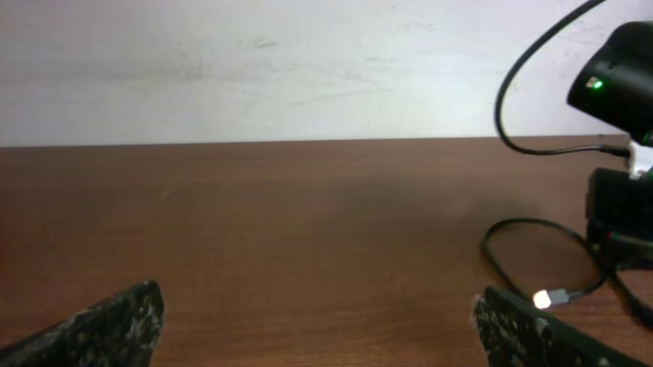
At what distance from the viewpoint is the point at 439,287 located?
318mm

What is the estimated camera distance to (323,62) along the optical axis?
0.560m

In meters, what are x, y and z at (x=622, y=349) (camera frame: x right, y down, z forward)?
(0.239, 0.134, 0.266)

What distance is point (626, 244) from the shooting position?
0.868 feet

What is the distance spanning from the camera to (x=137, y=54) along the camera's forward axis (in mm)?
532

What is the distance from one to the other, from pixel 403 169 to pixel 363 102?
15.3 centimetres

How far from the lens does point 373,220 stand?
1.351ft

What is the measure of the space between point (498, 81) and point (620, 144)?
11.05 inches

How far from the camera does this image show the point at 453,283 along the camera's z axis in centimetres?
32.4

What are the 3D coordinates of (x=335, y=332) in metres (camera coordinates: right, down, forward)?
(0.007, 0.124, 0.275)

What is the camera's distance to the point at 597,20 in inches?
21.99

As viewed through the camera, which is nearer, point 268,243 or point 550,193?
point 268,243

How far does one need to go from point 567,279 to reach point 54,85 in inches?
30.41

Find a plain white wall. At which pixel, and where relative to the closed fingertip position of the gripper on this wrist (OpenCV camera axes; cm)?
(255, 61), offset (-11.9, -23.8, 45.6)

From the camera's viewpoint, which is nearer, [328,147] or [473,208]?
[473,208]

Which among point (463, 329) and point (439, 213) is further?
point (439, 213)

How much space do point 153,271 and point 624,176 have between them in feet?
1.480

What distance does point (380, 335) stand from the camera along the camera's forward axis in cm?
27.3
